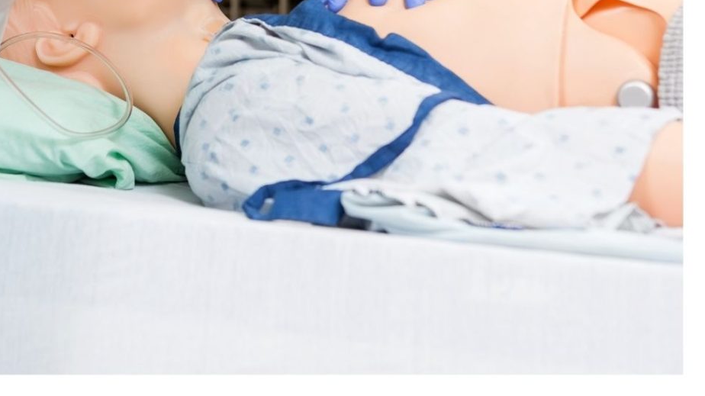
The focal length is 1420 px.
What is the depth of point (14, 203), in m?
1.303
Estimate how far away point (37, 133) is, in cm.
150.7
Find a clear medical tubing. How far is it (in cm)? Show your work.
Position in the image: (38, 108)
Edges: (1, 43), (123, 123)
Apparent size = sqrt((123 - 1)^2 + (123 - 43)^2) = 146 px
Physical size ≈ 16.0 cm
Distance from the camera = focal length * physical size / apparent size = 1420 * 16.0 / 146 = 155.6 cm
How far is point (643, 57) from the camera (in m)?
1.368
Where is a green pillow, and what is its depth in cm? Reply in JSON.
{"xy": [62, 151], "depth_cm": 149.2}
